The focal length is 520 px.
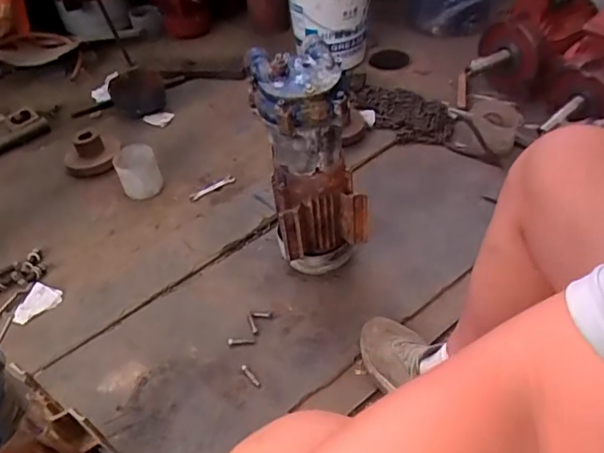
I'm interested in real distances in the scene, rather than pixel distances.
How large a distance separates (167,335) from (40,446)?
39.5cm

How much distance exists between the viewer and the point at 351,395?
997 millimetres

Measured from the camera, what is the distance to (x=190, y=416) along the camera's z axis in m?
0.970

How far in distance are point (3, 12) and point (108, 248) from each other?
1.564 meters

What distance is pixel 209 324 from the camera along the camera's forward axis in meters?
1.084

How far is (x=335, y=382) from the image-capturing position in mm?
1017

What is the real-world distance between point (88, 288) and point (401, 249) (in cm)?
74.7

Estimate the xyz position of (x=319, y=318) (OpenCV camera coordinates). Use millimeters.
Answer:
(39, 205, 1149)

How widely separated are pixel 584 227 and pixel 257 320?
0.698m

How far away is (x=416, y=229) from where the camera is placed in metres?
1.357

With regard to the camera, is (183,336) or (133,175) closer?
(183,336)

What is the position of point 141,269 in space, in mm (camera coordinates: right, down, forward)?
(-393, 105, 1266)

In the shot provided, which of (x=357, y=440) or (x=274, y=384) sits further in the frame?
(x=274, y=384)

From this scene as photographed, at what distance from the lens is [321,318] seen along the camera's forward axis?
3.777ft

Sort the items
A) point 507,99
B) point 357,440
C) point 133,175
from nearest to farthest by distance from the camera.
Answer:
point 357,440 < point 133,175 < point 507,99

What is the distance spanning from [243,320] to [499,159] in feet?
2.889

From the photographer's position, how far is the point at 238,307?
113.3cm

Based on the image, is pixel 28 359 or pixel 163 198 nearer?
pixel 28 359

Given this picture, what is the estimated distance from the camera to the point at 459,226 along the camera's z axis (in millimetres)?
1360

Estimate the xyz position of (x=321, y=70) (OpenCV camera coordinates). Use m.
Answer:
(0.035, -0.288, 0.958)

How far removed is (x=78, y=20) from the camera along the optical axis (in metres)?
2.407

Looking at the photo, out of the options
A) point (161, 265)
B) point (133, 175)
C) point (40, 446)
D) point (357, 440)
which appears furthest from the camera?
point (133, 175)

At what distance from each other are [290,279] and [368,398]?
0.347m
